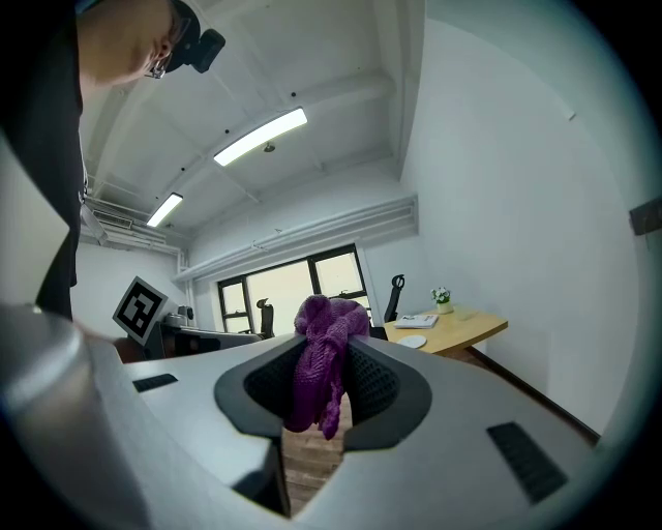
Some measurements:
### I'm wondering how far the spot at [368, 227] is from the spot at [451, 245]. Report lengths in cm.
138.4 centimeters

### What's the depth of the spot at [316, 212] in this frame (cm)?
264.3 centimeters

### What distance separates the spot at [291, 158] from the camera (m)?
2.434 meters

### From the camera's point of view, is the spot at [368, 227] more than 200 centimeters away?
Yes

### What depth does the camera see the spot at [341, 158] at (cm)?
269.8 centimeters

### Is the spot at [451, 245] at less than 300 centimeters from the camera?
Yes

